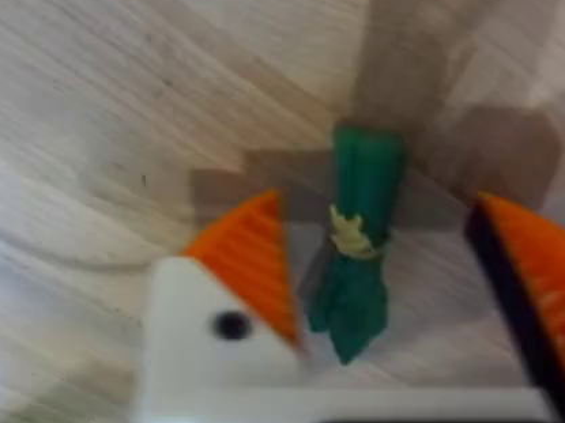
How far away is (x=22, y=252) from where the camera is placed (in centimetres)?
21.2

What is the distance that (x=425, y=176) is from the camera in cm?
19.5

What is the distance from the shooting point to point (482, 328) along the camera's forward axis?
222mm

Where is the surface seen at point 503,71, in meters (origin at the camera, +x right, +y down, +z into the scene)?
(0.077, -0.049, 0.179)

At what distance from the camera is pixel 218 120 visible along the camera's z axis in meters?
0.187

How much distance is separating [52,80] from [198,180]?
0.065m

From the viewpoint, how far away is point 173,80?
0.595ft

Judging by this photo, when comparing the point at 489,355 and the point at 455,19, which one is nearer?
the point at 455,19

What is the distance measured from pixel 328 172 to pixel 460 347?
0.340ft

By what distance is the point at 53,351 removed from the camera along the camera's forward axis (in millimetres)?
234

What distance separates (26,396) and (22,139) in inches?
5.47

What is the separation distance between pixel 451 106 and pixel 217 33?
88 millimetres

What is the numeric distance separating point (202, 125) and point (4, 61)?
76 mm

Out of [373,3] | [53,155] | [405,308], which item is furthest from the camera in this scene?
[405,308]

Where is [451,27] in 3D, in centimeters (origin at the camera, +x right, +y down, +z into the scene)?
(5.8, -6.3, 17.4)

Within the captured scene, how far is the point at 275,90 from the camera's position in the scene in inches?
7.18

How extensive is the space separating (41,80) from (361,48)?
118 millimetres

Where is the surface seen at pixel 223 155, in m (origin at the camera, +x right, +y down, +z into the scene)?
(-0.023, -0.022, 0.192)

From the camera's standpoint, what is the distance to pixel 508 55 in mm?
177

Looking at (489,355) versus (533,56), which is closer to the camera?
(533,56)

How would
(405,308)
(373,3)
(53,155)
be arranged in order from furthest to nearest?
1. (405,308)
2. (53,155)
3. (373,3)

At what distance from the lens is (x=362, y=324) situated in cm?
21.4
